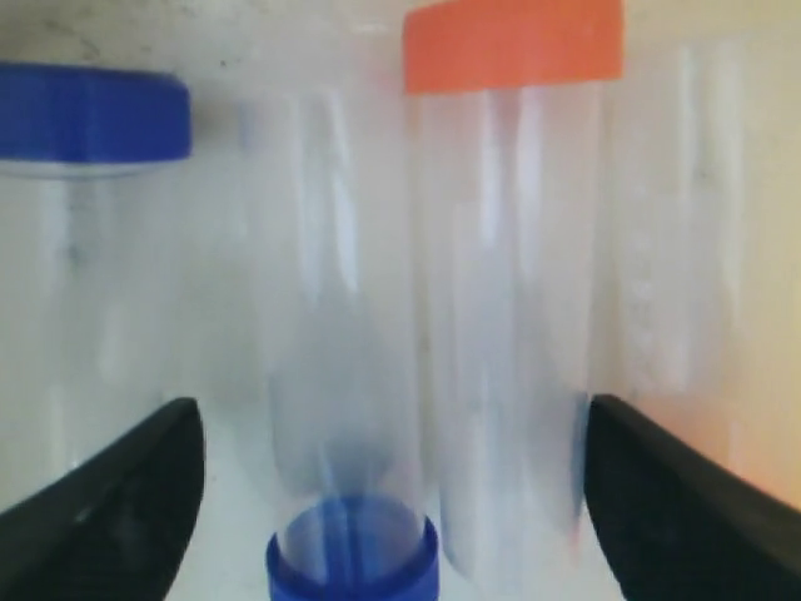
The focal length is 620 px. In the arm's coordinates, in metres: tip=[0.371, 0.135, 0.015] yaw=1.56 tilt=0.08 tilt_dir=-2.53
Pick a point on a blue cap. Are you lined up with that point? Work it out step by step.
Blue cap: at (81, 115)
Spot straight below the gripper: (396, 426)
Offset right in the image ≈ -0.043 m
Offset up in the image ≈ 0.060 m
Image right, in the arm's axes = (cos(yaw), sin(yaw)) = (cos(1.56), sin(1.56)) = (0.011, 1.000)
Image up, in the arm's axes = (-sin(yaw), cos(yaw)) = (-1.000, 0.011)
Move = offset right * image right + offset up * image up = -0.043 * (0.011, 1.000) + 0.060 * (-1.000, 0.011) = (-0.060, -0.042) m
Goal = tip + move = (0.371, 0.135) + (-0.060, -0.042) = (0.311, 0.093) m
Distance to move = sqrt((-0.060)^2 + (-0.042)^2) = 0.073 m
Lined up (within 0.02 m)? 0.073 >= 0.02, so no
